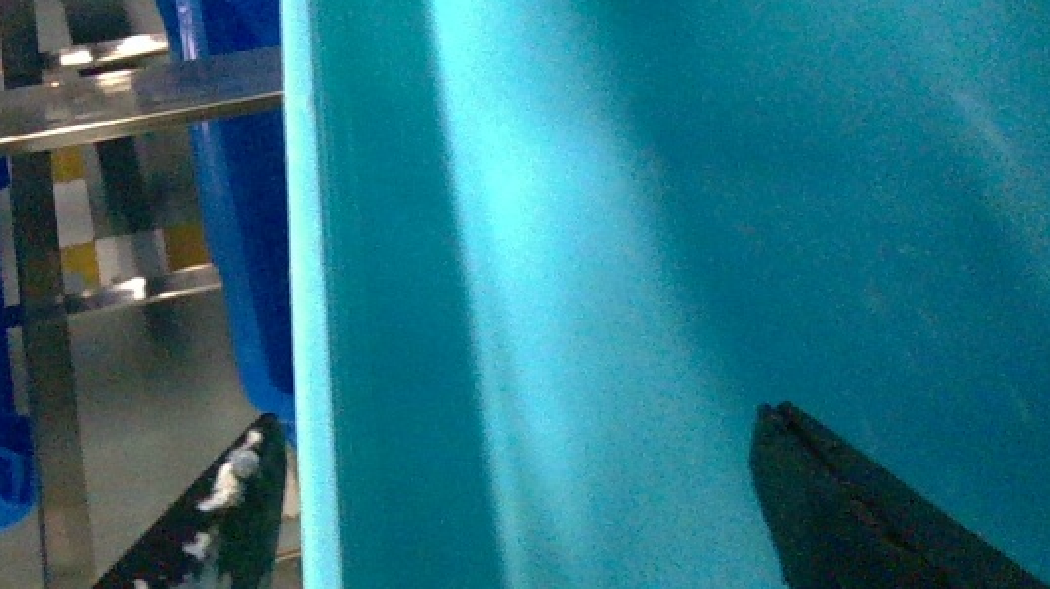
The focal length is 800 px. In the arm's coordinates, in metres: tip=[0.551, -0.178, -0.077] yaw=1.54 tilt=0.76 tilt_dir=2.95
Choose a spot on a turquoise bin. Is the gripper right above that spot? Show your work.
Turquoise bin: at (679, 64)
Where the gripper would land: (440, 435)
Gap right in the image ≈ 0.072 m
Gap up in the image ≈ 0.102 m
Image right, in the arm's axes = (cos(yaw), sin(yaw)) = (cos(1.54), sin(1.54)) = (0.031, 1.000)
Image up, in the arm's axes = (-sin(yaw), cos(yaw)) = (-1.000, 0.031)
Move = gap right · image right + gap up · image up = 0.072 · (0.031, 1.000) + 0.102 · (-1.000, 0.031) = (-0.100, 0.075) m
Target = tip + move = (0.551, -0.178) + (-0.100, 0.075) = (0.451, -0.103) m
Distance to move = √((-0.100)² + 0.075²) = 0.125 m
Lined up (within 0.02 m)? 0.125 ≥ 0.02, so no
